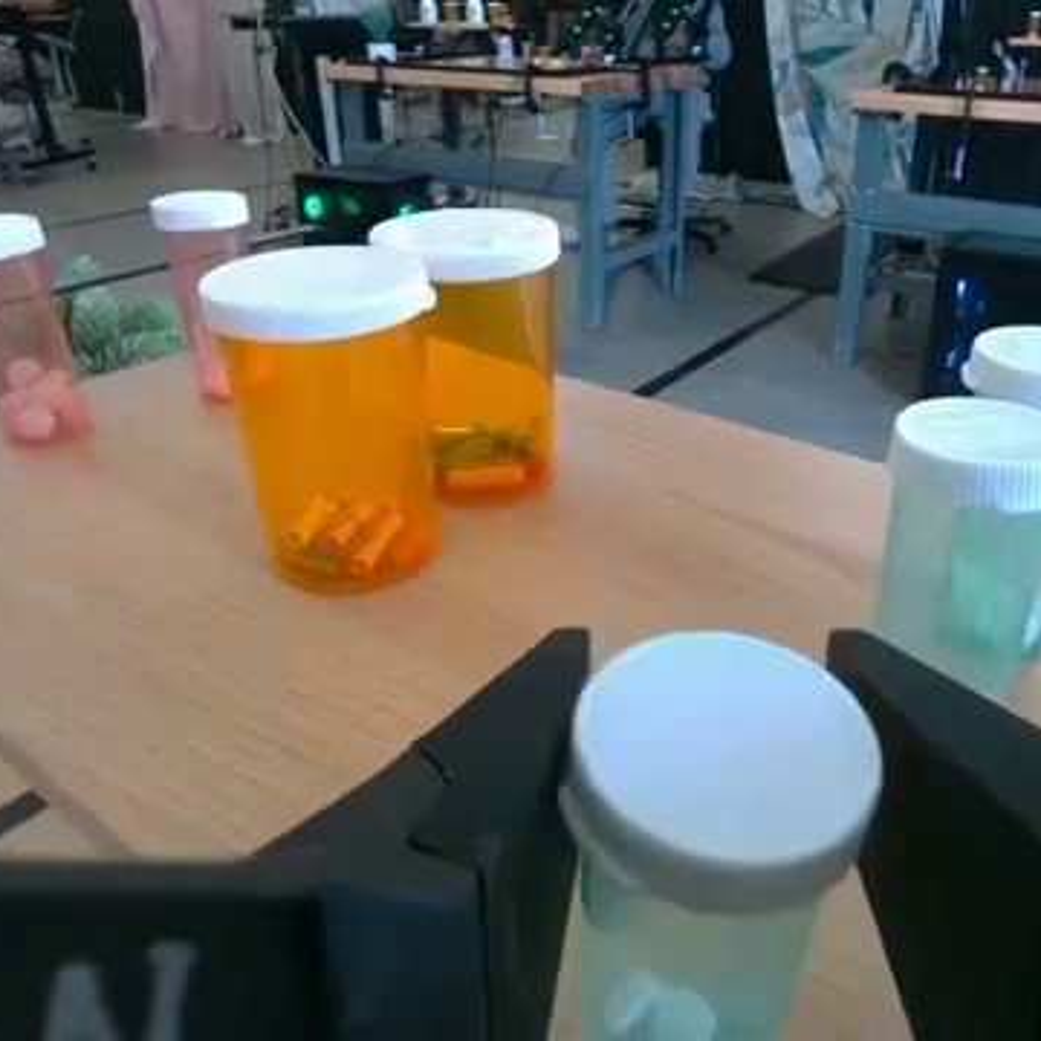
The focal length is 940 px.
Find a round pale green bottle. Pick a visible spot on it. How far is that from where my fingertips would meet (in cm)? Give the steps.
Where the fingertips would meet: pixel (716, 674), depth ≈ 10.9 cm
Round pale green bottle: pixel (721, 840), depth ≈ 7.6 cm
Forward = object depth − fingertip depth = 7.6 − 10.9 = -3.3 cm
Right of the fingertips ≈ -0.3 cm
Down from the fingertips ≈ 0.8 cm
Total distance = √(forward² + right² + down²) = √((-3.3)² + (-0.3)² + 0.8²) = 3.4 cm
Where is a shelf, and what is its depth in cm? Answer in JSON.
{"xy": [657, 550], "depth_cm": 21.7}
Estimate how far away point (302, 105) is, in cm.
359.2
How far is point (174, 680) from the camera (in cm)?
17.5
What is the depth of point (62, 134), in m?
5.101
